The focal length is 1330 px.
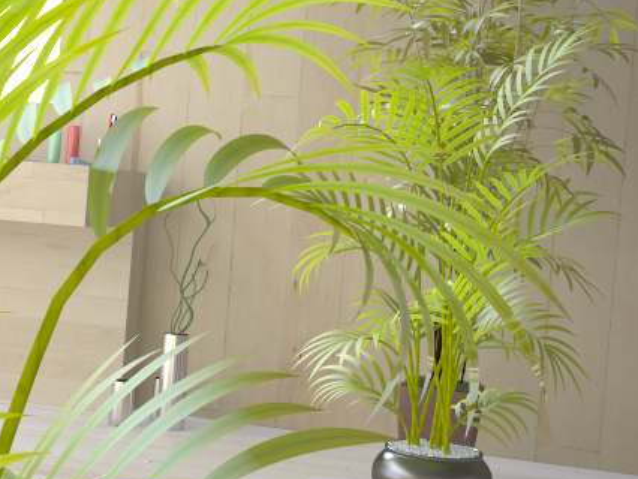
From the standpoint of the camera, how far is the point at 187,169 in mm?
4258

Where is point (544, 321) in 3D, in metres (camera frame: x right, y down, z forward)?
(0.67, 0.24, 4.02)

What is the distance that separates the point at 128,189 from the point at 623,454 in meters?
1.68

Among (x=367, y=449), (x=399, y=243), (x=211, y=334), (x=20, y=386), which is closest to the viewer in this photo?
(x=20, y=386)

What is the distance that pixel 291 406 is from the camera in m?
0.69

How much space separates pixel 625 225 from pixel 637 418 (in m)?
0.57

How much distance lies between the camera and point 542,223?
9.80 ft

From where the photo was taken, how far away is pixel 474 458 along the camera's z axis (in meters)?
2.83

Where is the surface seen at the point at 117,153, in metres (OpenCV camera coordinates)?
(-0.12, -0.05, 0.80)

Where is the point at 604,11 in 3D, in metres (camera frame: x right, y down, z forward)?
(0.75, -0.61, 3.58)

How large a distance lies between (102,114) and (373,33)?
93cm

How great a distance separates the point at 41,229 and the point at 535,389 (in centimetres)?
163

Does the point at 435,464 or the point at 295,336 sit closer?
the point at 435,464

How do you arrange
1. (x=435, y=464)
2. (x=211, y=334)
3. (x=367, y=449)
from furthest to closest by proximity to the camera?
(x=211, y=334), (x=367, y=449), (x=435, y=464)

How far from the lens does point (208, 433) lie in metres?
0.67

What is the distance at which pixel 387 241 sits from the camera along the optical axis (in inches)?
162

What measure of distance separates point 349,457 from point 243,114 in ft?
3.75

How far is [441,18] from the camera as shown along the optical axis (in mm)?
3675

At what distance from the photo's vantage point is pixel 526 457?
159 inches

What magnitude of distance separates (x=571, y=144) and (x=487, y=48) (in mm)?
438

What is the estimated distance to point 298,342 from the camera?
418 cm

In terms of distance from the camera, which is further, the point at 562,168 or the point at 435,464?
the point at 562,168

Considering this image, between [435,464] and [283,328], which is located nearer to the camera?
[435,464]
